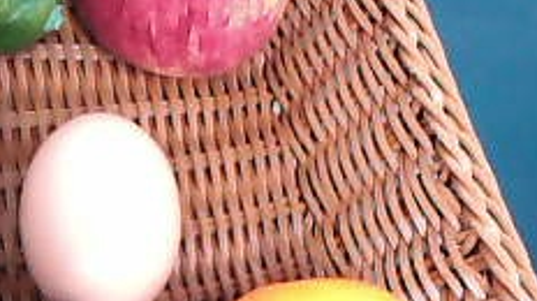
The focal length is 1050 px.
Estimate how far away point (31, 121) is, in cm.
32.7
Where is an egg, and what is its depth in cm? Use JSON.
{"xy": [100, 197], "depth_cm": 27.3}
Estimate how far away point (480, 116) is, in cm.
38.5
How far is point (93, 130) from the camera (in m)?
0.28
